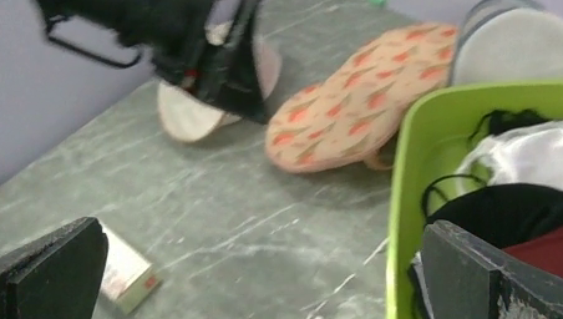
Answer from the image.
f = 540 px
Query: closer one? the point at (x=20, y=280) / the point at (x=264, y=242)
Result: the point at (x=20, y=280)
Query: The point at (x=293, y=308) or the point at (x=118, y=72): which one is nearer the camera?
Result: the point at (x=293, y=308)
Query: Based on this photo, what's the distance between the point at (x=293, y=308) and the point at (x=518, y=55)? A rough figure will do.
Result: approx. 385 mm
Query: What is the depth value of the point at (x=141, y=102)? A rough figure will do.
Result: approx. 863 mm
